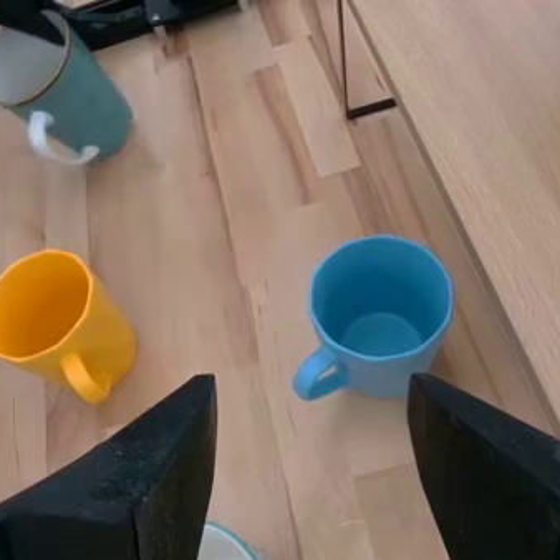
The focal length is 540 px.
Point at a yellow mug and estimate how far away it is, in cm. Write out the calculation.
Location: (33, 312)
Edges: (37, 372), (88, 268)
Apparent size = √((88 - 37)² + (372 - 268)²) = 116 px
True size ≈ 8.2 cm
Distance from the camera = focal length · true size / apparent size = 540 · 8.2 / 116 = 38.2 cm
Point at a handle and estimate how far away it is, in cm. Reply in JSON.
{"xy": [42, 118], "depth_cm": 50.4}
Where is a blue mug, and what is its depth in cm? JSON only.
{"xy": [380, 295], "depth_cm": 39.7}
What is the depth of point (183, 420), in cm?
8.2
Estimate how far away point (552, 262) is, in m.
0.264
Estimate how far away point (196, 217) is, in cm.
51.6
